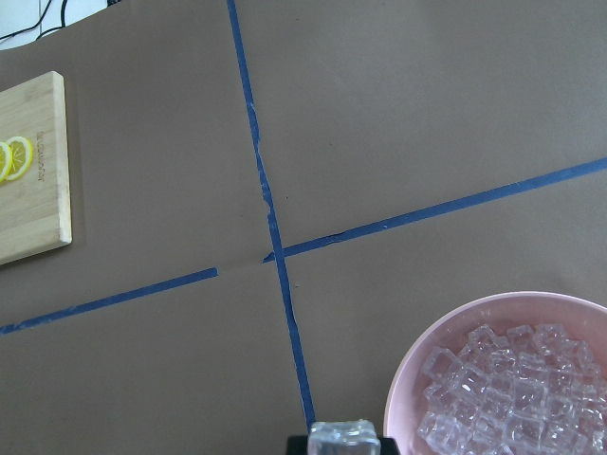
What's the range from the camera to the point at x=199, y=214? (Unit: centimetres)
50.0cm
The point at x=333, y=25 is how far from the camera? (Unit: centimetres)
50.5cm
Give me the range from the camera to the point at x=567, y=378. (Unit: centimetres)
33.5cm
What is the Euclidean distance between the point at x=199, y=214 and the point at x=368, y=431? (Unit: centimetres)
39.6cm
